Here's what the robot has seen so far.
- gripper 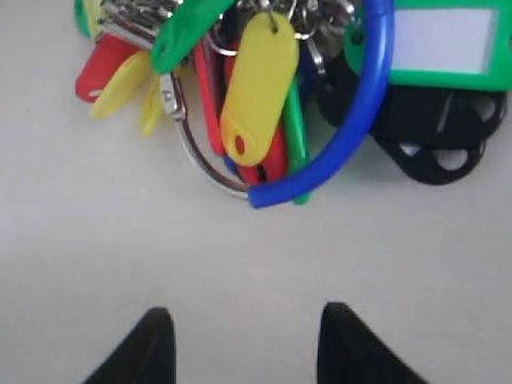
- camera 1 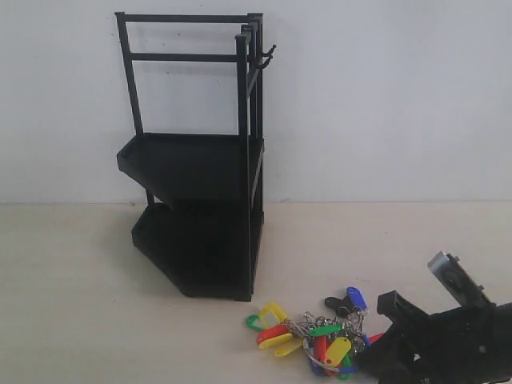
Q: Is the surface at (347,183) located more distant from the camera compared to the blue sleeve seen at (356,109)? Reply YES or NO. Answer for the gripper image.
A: YES
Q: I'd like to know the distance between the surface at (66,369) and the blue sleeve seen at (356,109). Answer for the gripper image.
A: 256 millimeters
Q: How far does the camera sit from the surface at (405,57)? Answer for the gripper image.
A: 139 millimeters
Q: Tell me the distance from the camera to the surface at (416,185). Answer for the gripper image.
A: 146 millimeters
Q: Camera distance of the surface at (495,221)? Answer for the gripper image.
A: 133 millimeters
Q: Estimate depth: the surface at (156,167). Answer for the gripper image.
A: 227 millimeters
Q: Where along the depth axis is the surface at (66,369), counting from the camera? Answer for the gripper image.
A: 319 millimeters
